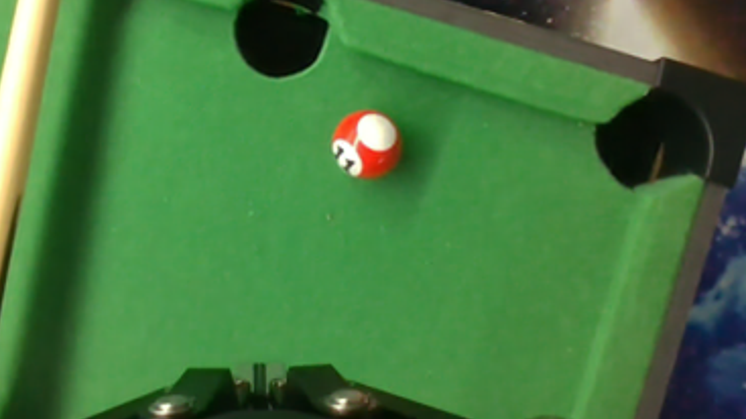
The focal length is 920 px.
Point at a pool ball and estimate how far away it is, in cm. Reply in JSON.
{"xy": [366, 137], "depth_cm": 32.2}
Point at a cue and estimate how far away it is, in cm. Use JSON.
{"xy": [7, 161], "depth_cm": 31.4}
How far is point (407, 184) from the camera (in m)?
0.344
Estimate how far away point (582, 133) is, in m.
0.344
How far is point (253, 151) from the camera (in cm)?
34.4
